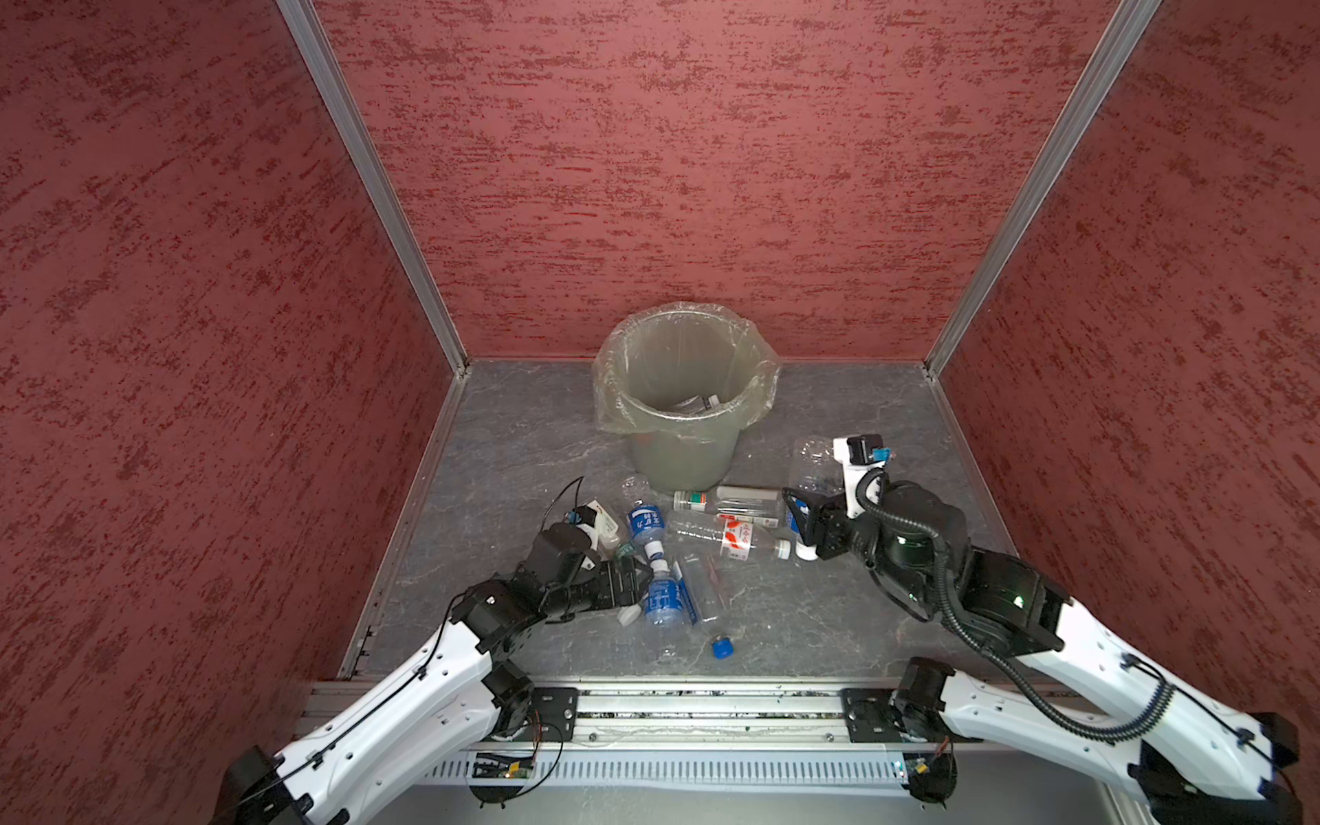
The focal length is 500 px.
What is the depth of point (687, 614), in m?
0.843
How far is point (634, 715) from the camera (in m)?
0.772
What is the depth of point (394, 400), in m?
1.005
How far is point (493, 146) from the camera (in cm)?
86.9
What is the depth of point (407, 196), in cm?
95.1
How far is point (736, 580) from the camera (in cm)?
90.0
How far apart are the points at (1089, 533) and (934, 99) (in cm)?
74.7
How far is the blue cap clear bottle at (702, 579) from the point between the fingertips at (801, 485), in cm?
30.6
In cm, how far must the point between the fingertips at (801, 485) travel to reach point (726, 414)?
17.4
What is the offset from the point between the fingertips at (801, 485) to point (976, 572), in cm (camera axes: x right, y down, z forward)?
12.4, 5.6, -18.2
